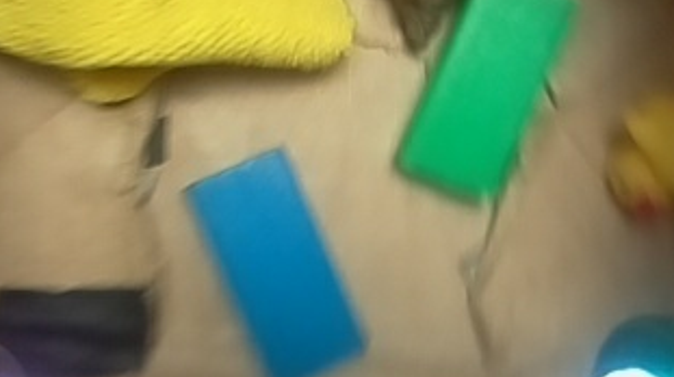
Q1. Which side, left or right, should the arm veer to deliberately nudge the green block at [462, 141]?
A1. Right

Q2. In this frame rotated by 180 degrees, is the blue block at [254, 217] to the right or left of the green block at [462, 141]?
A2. Right

